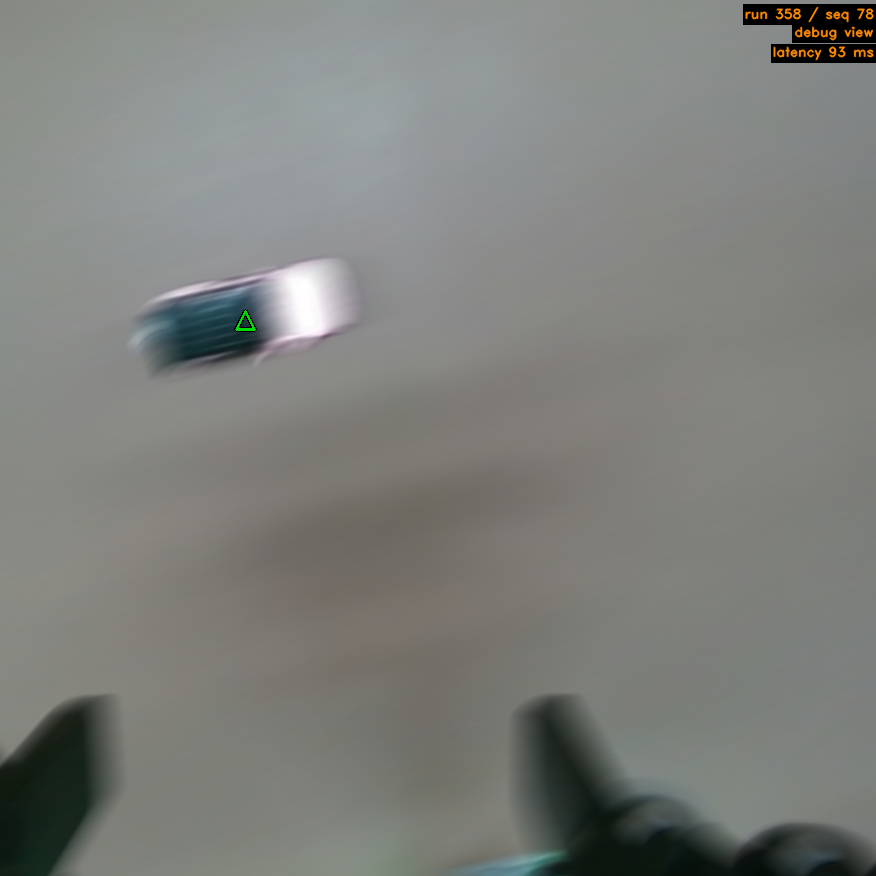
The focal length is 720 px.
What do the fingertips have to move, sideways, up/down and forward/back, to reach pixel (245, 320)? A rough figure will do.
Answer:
7 centimeters left, 12 centimeters up, 33 centimeters forward
